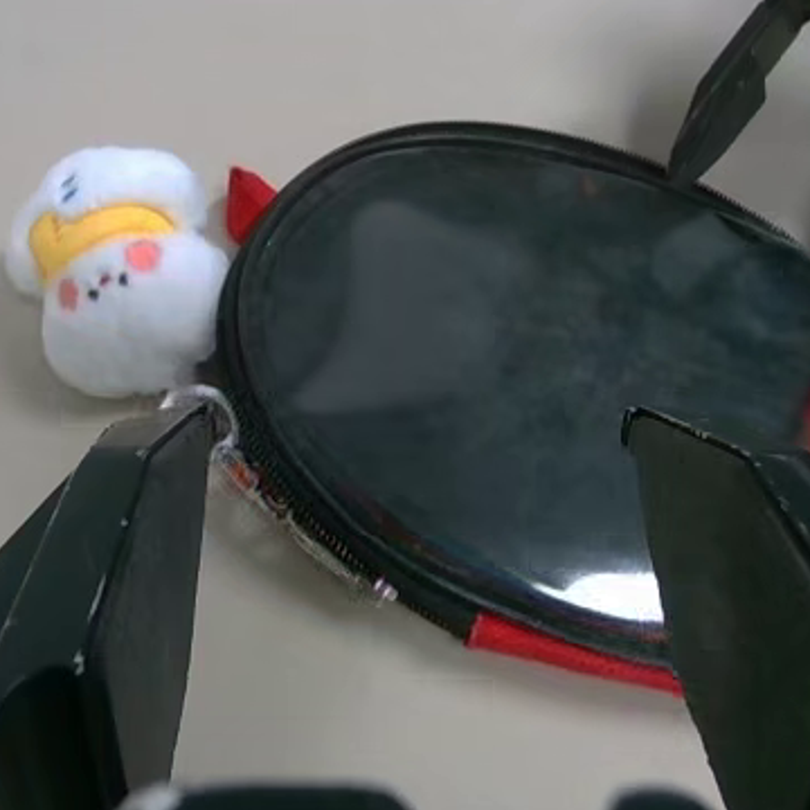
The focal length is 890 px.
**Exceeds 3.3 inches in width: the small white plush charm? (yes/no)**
No

